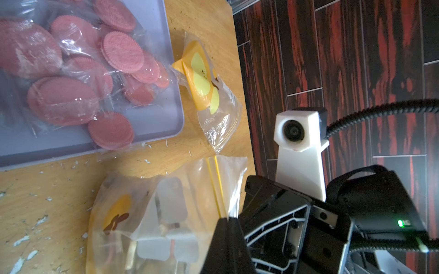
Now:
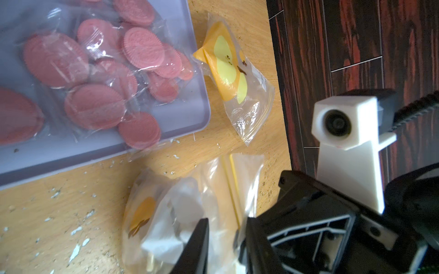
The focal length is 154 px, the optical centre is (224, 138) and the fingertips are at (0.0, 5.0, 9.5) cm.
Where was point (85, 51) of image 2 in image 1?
[59, 45]
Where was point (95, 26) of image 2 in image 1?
[73, 22]
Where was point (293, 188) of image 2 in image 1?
[260, 189]
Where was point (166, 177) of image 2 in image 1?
[141, 178]
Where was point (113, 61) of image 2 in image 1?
[89, 59]
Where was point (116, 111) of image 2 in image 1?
[87, 108]
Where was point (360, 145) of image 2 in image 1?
[310, 147]
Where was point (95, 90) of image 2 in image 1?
[66, 84]
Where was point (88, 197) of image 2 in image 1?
[41, 200]
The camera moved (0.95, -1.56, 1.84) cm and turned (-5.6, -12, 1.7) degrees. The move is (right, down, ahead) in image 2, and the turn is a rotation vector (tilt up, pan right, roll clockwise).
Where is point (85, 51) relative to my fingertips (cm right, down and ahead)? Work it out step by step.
Match in image 1: (59, 45)
Lens distortion: small
Without the rotation = (59, 45) rotated by (5.6, 12, -1.7) degrees = (107, 46)
Disparity in x = 107 - 85 = 22 px
Pixels from centre = 107 - 224 = -117 px
Depth = (focal length * move right - pixels from centre * move ahead) / disparity = (154 * 0.95 - (-117) * 1.84) / 22 = (146.3 - (-215.28)) / 22 = 361.58 / 22 = 16.4 cm
Right of the camera ~ -14.9 cm
Down from the camera ~ -8.7 cm
Offset = (right, down, depth) - fingertips = (-14.9, -8.7, 16.4) - (0.0, 5.0, 9.5) = (-14.9, -13.7, 6.9) cm
Is that point where the fingertips would close? no
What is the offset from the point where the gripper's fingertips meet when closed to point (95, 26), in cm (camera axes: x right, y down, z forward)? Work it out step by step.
Match in image 1: (73, 22)
Lens distortion: small, but non-square pixels can throw off triangulation
Depth by eye ~ 16.1 cm
Right of the camera ~ -13.5 cm
Down from the camera ~ -11.1 cm
Offset = (right, down, depth) - fingertips = (-13.5, -11.1, 16.1) - (0.0, 5.0, 9.5) = (-13.5, -16.1, 6.6) cm
Is that point where the fingertips would close? no
